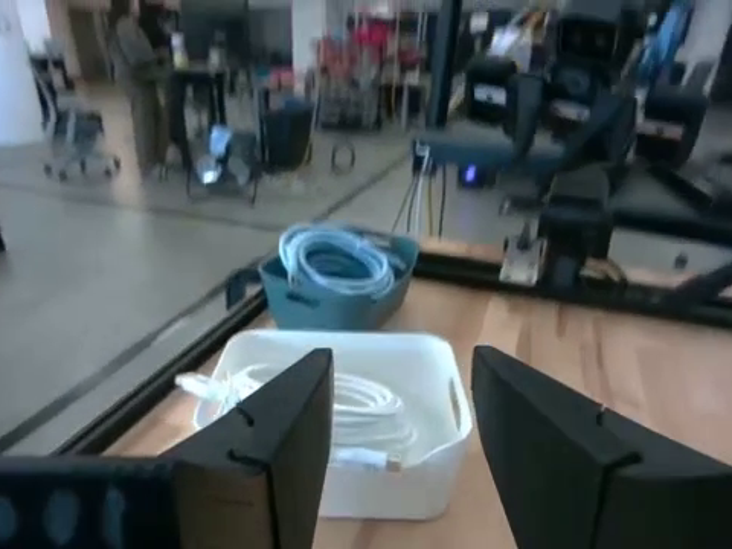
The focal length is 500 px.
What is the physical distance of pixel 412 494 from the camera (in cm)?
34.5

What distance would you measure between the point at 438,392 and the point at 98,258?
3.302 metres

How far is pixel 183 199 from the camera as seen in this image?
431.6cm

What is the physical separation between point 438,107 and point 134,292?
2.253 m

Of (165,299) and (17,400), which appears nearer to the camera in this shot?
(17,400)

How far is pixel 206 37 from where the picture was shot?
439.4 cm

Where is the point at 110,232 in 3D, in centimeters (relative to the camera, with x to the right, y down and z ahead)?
(-186.9, -30.6, 356.1)

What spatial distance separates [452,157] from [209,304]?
197.1 cm

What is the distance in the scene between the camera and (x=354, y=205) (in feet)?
13.574

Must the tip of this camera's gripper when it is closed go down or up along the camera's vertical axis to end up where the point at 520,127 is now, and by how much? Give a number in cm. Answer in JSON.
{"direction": "up", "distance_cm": 13.8}

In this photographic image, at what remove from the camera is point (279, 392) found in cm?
8.1

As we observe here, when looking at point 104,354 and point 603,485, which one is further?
point 104,354

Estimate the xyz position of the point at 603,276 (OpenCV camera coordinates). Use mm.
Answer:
(346, 3, 726)

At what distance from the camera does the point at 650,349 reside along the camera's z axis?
1.901 feet

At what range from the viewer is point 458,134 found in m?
1.061

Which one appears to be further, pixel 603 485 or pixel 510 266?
pixel 510 266

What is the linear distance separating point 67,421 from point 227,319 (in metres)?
1.622

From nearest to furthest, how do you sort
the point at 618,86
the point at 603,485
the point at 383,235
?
the point at 603,485 < the point at 618,86 < the point at 383,235

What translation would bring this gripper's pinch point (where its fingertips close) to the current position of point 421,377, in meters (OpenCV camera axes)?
(0.039, 0.068, 0.313)

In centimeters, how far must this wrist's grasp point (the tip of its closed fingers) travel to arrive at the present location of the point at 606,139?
35.3

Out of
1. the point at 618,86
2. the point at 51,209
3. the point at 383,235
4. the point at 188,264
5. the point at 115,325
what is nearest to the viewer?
the point at 618,86

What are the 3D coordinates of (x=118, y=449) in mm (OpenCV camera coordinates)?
(-216, 152, 421)

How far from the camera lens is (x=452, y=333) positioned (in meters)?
0.603

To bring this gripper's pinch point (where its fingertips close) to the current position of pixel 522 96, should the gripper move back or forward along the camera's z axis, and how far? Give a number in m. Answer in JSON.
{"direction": "forward", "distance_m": 0.291}

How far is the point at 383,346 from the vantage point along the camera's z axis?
1.441 feet

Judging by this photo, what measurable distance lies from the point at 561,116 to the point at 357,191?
419.1 centimetres

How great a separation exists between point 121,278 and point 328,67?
334.7 cm
